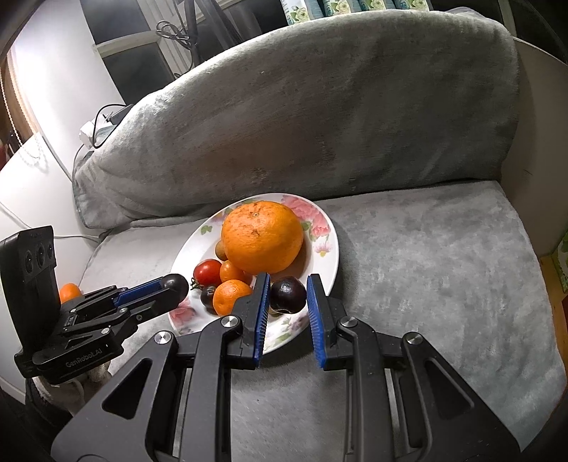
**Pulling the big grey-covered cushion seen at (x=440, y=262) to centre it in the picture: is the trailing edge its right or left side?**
right

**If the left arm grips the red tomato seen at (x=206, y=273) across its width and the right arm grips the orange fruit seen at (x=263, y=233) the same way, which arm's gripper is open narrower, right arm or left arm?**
left arm

